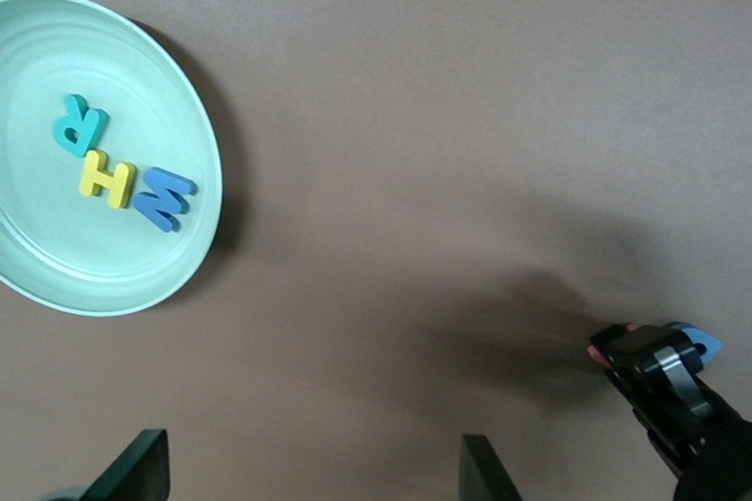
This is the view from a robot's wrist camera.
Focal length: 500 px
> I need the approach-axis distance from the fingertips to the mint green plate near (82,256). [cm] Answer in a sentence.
The along-axis distance from the fingertips to the mint green plate near (82,256) works out to 19.1 cm.
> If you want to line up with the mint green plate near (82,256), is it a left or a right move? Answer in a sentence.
To reach the mint green plate near (82,256), the hand has to go left.
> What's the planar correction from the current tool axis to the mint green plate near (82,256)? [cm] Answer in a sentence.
To center the mint green plate near (82,256) on the tool axis, the gripper moves 17.8 cm to the left and 5.6 cm up.
